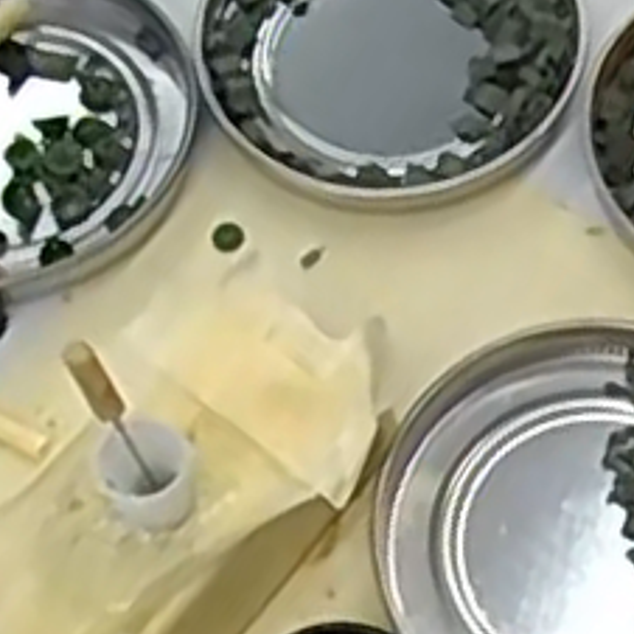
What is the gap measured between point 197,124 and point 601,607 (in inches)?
5.01

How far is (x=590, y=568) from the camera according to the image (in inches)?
10.95

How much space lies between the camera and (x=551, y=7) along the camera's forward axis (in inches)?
13.15

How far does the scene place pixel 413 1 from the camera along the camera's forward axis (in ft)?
1.132

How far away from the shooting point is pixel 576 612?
274 millimetres

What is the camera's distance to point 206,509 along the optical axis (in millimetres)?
257

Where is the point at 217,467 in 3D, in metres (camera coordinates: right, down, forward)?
(-0.016, 0.025, 0.260)

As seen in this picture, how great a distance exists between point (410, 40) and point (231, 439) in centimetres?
11.7

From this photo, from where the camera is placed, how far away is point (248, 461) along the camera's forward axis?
26.0 centimetres

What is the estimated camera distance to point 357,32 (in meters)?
0.343

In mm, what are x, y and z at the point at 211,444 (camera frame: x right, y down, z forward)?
(-17, 21, 262)

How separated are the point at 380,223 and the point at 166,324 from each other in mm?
60

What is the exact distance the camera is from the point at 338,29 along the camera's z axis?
34.4 cm

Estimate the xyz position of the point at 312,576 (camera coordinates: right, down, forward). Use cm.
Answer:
(-0.1, 4.7, 28.4)

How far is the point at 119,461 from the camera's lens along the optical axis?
250 millimetres

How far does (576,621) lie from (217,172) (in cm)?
11.6
